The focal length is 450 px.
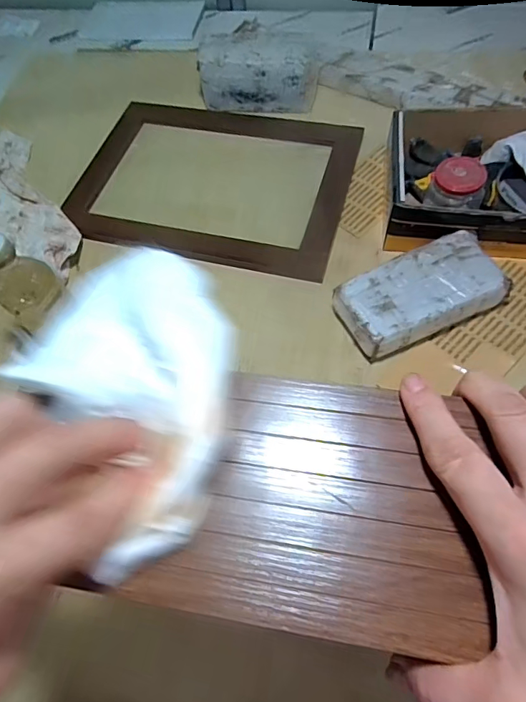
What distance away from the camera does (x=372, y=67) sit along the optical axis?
2.879ft

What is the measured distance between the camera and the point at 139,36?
1.11 m

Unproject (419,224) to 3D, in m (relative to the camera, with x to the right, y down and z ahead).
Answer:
(0.221, -0.180, 0.647)

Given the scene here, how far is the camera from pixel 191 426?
0.19 metres

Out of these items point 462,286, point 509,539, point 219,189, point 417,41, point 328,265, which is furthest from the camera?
point 417,41

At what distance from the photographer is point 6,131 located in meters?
0.91

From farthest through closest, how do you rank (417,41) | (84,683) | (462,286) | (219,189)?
(417,41), (219,189), (462,286), (84,683)

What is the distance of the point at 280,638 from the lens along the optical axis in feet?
1.66

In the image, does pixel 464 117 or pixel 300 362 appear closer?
pixel 300 362

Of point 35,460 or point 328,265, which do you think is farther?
point 328,265

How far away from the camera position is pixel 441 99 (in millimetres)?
828

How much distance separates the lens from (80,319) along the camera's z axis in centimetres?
24.4

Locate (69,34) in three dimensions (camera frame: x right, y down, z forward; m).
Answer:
(-0.478, -0.780, 1.104)

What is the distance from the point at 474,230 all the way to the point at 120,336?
0.57m

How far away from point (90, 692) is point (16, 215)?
709 millimetres

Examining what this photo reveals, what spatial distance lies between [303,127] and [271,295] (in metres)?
0.41

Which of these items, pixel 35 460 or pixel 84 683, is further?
pixel 84 683

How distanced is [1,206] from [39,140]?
8.20 inches

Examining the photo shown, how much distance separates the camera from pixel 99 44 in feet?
3.60

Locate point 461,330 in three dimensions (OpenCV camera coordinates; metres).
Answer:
(0.275, -0.028, 0.632)

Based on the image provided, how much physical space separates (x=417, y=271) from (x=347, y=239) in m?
0.16

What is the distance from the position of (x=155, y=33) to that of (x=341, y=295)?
955 mm

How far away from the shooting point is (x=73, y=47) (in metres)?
1.08
